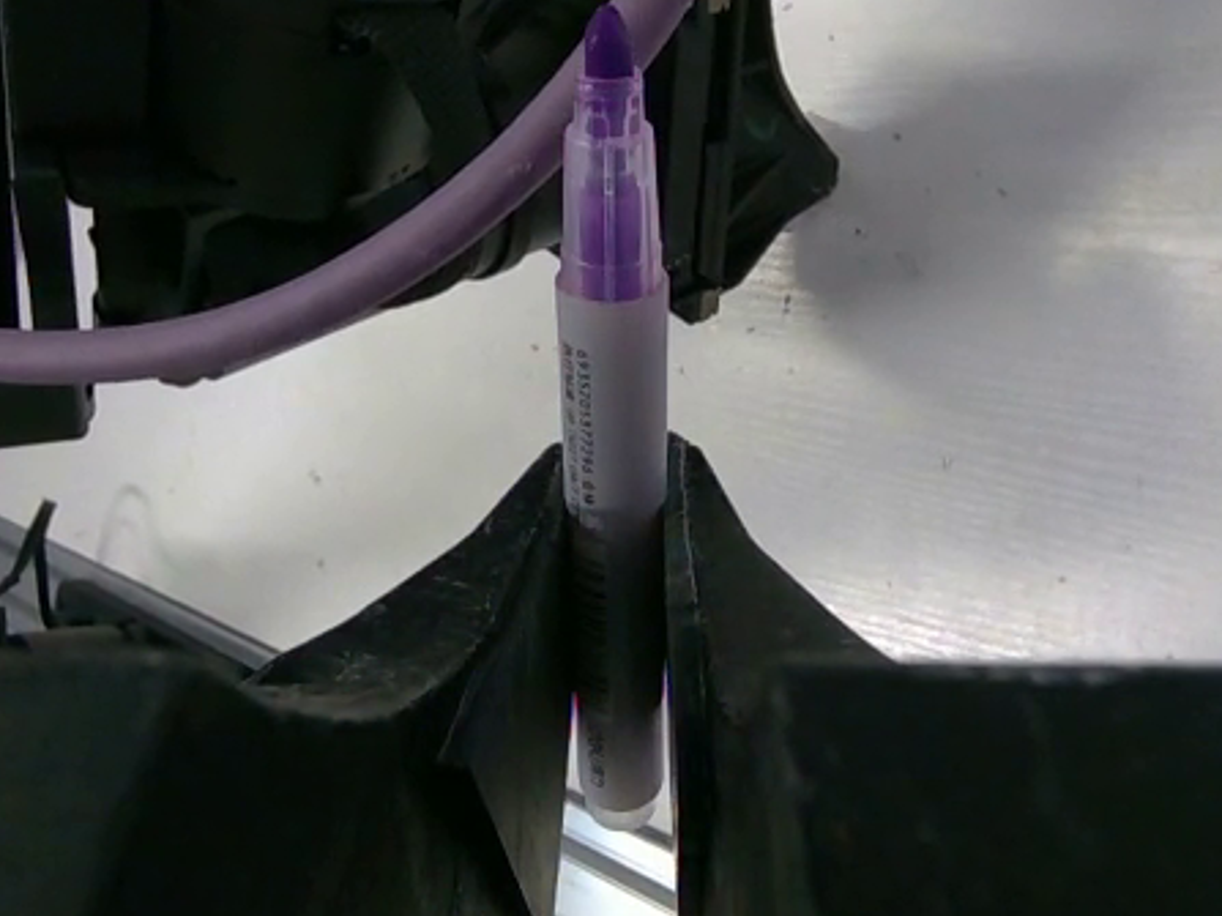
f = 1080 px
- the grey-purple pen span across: 10 millimeters
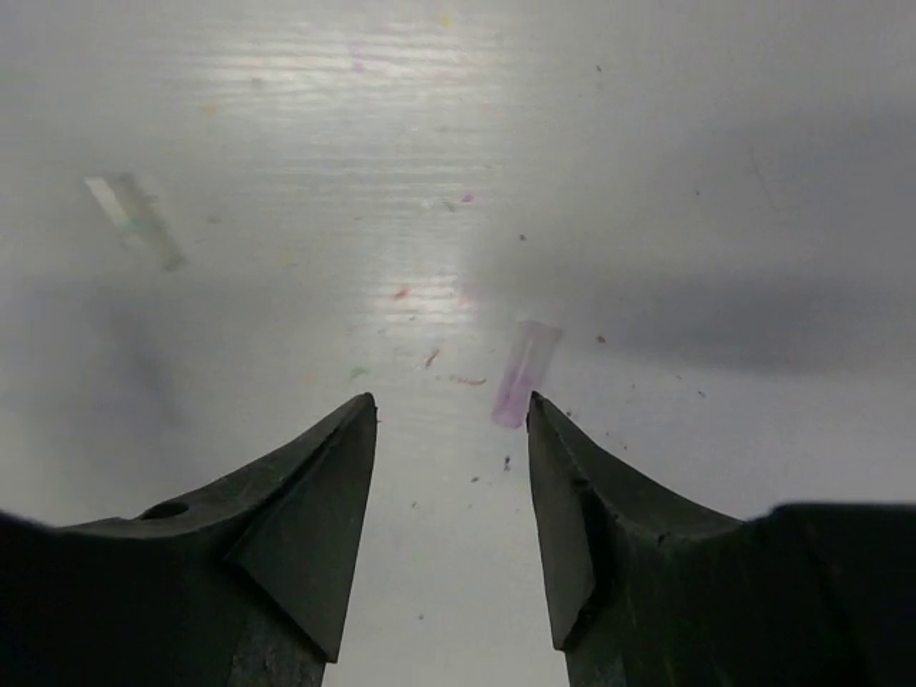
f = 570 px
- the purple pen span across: 15 millimeters
